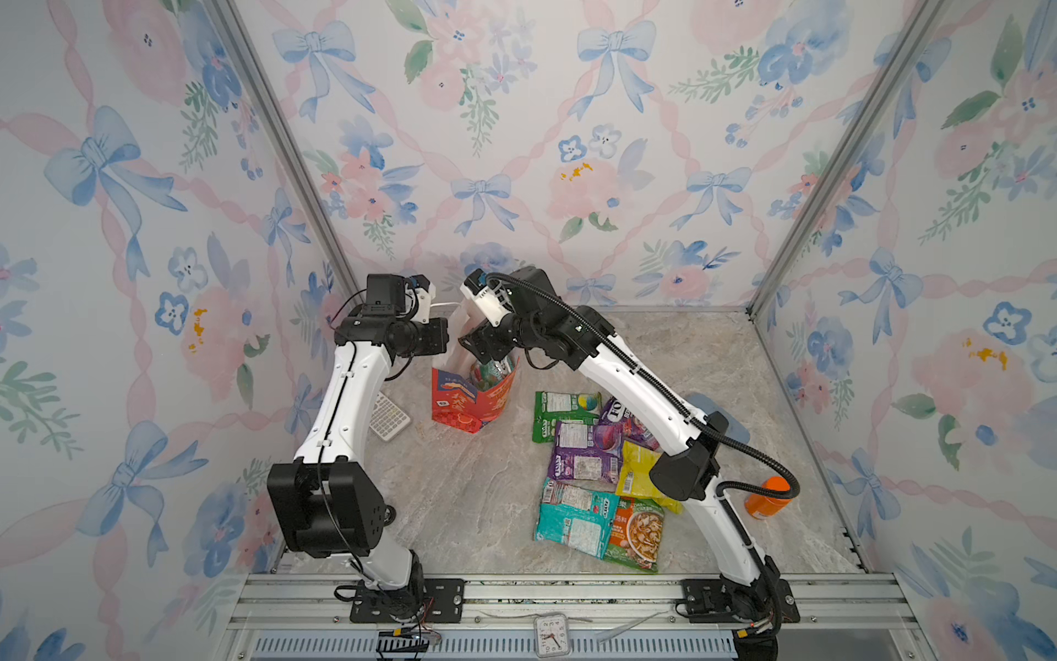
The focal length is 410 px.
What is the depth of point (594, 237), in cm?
108.3
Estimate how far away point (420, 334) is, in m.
0.714
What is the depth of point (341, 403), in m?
0.495
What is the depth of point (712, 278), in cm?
119.6
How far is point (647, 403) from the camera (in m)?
0.550
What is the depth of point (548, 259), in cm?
114.1
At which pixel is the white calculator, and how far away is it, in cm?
(388, 419), 98.0 cm
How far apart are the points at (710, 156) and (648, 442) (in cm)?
66.3
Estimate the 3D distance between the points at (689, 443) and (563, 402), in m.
0.480
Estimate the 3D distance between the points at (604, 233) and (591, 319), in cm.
57.1
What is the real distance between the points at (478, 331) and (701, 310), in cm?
83.4
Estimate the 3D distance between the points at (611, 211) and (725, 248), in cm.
34.3
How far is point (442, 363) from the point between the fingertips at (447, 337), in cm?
5.6
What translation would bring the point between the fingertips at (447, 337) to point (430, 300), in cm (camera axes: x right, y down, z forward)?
-1.3, -6.6, -8.5
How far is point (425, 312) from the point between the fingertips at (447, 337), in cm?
11.1
